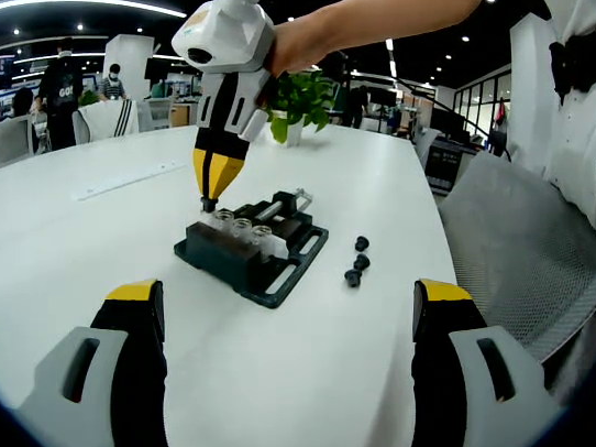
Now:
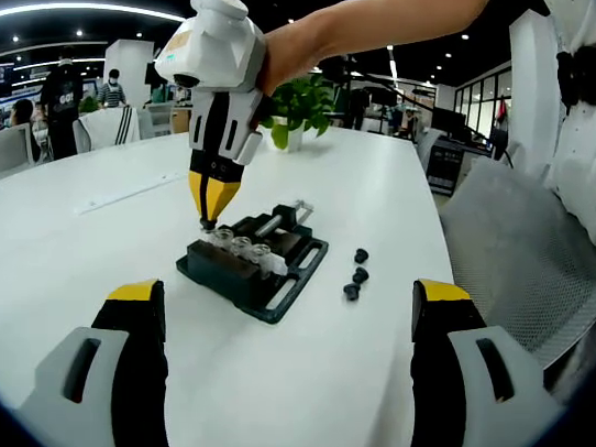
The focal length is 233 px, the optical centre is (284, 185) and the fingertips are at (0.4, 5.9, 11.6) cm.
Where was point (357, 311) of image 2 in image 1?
[358, 298]
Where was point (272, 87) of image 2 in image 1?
[278, 69]
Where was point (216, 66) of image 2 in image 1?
[228, 42]
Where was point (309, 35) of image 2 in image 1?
[316, 25]
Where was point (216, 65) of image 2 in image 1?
[228, 41]
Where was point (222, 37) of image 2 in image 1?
[236, 17]
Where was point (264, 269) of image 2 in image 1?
[264, 251]
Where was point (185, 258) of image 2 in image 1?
[183, 242]
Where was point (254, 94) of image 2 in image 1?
[262, 72]
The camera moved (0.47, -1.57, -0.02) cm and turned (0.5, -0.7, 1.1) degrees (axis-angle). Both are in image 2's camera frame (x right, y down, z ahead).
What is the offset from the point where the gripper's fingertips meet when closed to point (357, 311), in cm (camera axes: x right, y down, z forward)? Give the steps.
In image 1: (358, 298)
Lens distortion: too large to triangulate
Depth ≈ 20.2 cm
Right of the camera ≈ 7.4 cm
Down from the camera ≈ 12.8 cm
From the fingertips = (right, down, depth) - fingertips = (7.4, 12.8, 20.2) - (0.4, 5.9, 11.6) = (7.0, 6.9, 8.6) cm
If I closed now, would that point be between the fingertips? no
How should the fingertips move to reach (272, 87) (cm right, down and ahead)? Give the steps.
In image 1: (278, 69)
Lens distortion: too large to triangulate
Depth ≈ 19.8 cm
Right of the camera ≈ -1.1 cm
Down from the camera ≈ -8.8 cm
From the fingertips = (right, down, depth) - fingertips = (-1.1, -8.8, 19.8) - (0.4, 5.9, 11.6) = (-1.5, -14.7, 8.2) cm
If I closed now, would that point be between the fingertips? no
